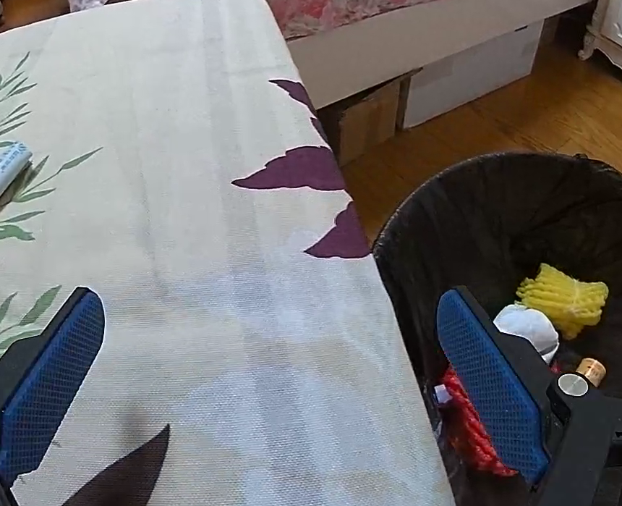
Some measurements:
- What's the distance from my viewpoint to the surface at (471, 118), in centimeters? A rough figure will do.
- It's about 119 cm away.
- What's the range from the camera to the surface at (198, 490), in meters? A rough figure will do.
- Its depth is about 0.12 m.
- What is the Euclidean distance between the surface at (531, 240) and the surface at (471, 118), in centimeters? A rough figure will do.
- Roughly 97 cm in a straight line.
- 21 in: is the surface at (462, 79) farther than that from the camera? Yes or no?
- yes
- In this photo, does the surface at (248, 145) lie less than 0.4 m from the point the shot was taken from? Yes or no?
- yes
